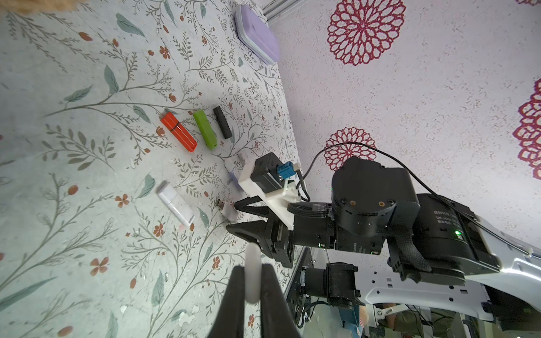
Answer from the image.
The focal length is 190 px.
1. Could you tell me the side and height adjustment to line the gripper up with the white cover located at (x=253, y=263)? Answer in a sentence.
The horizontal and vertical correction to target the white cover is 2 mm to the left and 12 mm up.
